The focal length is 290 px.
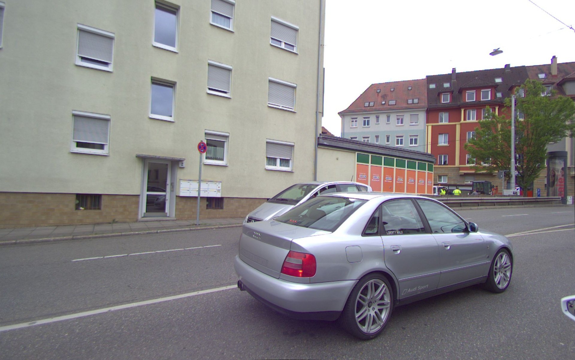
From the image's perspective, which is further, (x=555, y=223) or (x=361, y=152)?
(x=361, y=152)

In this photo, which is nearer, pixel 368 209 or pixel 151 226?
pixel 368 209

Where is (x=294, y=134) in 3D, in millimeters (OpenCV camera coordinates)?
(261, -2340, 15040)

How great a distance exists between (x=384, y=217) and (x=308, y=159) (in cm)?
1119

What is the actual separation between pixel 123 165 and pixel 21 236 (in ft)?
12.5

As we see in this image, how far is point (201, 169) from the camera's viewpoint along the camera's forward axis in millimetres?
12461

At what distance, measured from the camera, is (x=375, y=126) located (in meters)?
51.3

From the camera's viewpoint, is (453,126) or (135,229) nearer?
(135,229)

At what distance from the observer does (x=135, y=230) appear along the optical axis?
9144 millimetres

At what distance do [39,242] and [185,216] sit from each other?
5.05m

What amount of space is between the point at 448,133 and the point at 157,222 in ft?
159

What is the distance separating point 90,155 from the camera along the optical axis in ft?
33.9

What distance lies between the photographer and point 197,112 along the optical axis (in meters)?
12.3

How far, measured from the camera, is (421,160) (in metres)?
20.9

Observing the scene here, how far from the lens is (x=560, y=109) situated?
24947 mm

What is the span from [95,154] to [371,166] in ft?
46.5

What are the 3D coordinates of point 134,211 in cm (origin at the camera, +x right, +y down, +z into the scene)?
(-586, 107, 1111)

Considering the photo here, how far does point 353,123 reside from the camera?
53095 mm

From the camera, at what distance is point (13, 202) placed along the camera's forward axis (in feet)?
30.5

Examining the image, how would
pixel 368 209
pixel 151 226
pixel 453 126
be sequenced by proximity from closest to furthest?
pixel 368 209
pixel 151 226
pixel 453 126

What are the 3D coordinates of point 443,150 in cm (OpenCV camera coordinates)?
(2471, -487, 4736)

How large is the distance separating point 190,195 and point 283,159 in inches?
195

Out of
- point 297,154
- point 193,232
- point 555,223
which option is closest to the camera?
point 193,232
